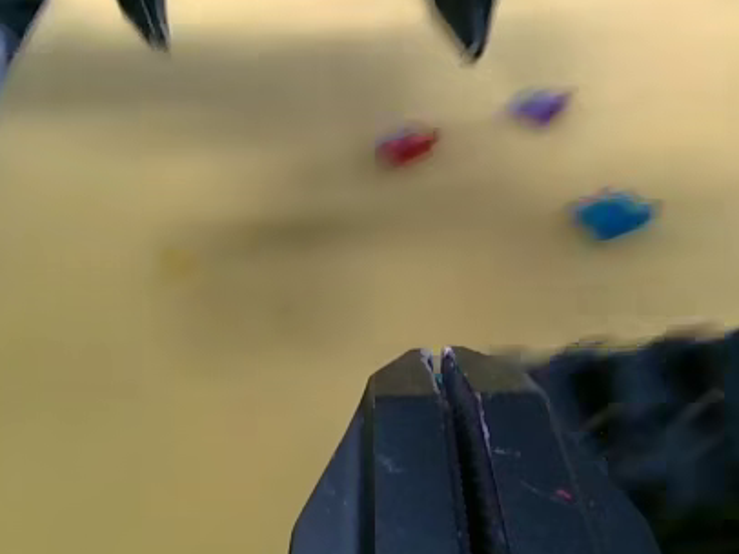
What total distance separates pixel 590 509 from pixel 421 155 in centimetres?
19.2

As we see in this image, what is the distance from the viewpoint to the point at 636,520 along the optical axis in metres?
0.063

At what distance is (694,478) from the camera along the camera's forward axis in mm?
116

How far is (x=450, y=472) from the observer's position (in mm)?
66

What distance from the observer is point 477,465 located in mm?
68

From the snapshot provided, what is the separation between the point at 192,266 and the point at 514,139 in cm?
11.7

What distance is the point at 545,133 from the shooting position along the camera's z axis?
0.247 meters

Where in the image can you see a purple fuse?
[537,106]

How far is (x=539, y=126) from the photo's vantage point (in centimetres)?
25.1

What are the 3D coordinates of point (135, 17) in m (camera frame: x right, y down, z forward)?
(-0.055, -0.061, 0.170)

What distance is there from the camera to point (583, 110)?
25.7cm

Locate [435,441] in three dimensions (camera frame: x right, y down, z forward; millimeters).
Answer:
(7, 16, 69)

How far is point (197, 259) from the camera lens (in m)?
0.213

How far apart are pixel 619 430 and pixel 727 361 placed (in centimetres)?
2.9

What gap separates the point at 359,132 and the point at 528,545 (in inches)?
8.29
